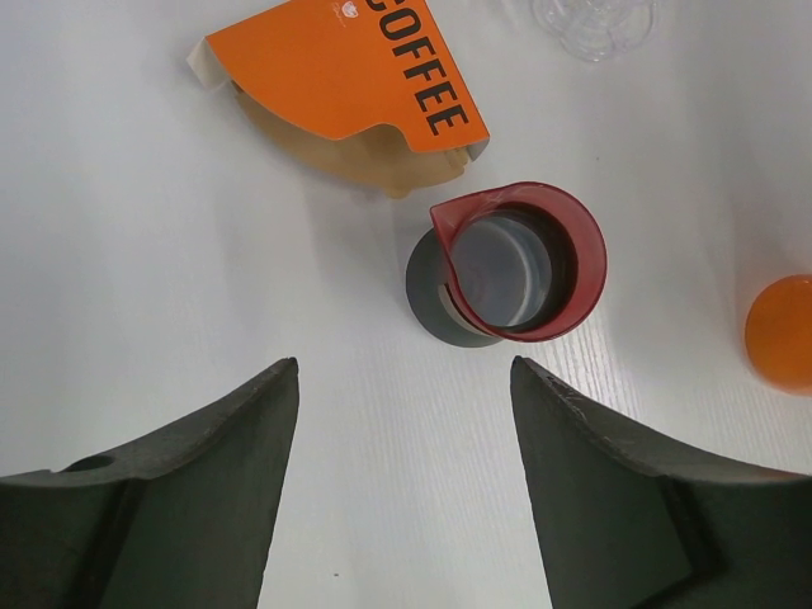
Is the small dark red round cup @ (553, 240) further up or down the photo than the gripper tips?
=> Up
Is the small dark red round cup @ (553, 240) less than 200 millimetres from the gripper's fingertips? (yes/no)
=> Yes
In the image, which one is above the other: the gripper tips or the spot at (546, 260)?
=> The spot at (546, 260)
